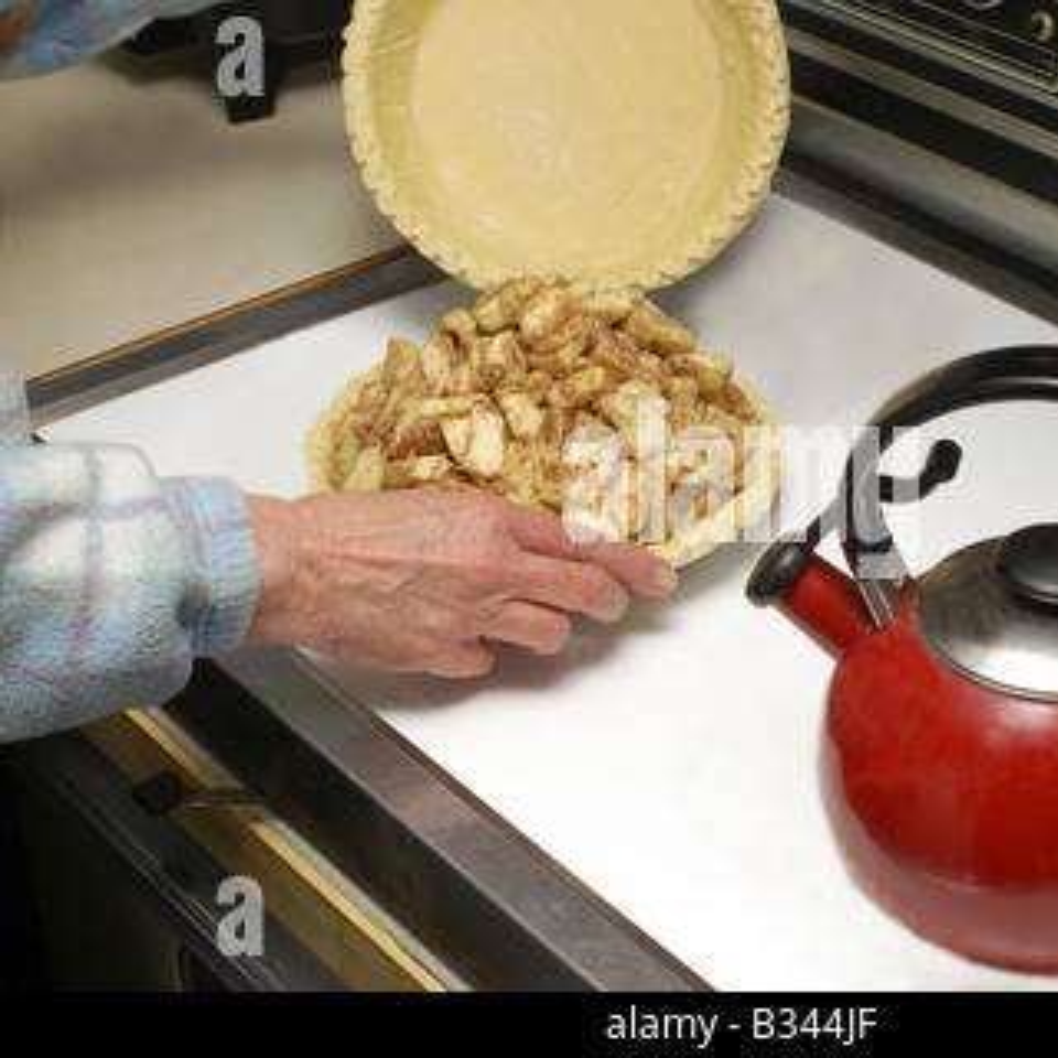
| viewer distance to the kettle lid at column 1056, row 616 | 41.5 inches |
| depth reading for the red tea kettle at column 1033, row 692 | 41.0 inches |
